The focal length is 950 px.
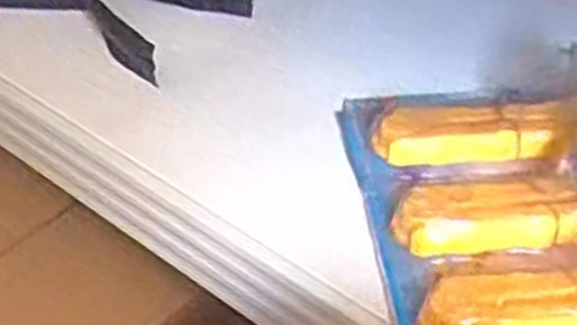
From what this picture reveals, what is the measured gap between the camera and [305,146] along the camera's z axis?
1.937 ft

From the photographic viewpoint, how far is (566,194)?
486 millimetres

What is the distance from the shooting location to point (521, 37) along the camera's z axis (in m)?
0.644

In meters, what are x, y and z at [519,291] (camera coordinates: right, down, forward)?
(0.101, 0.058, 0.438)

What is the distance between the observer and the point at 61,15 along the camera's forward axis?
0.598 metres

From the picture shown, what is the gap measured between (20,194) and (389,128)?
0.285 m

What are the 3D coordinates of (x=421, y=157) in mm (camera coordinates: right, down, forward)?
(69, -2, 519)

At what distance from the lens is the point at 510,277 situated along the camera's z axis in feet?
1.471

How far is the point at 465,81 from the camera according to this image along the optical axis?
610 millimetres

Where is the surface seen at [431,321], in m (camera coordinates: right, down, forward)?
(0.062, 0.070, 0.426)

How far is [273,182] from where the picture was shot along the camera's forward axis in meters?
0.584

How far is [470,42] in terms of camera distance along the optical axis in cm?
63.9

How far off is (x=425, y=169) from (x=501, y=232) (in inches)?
2.53

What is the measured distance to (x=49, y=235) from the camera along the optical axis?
651 millimetres
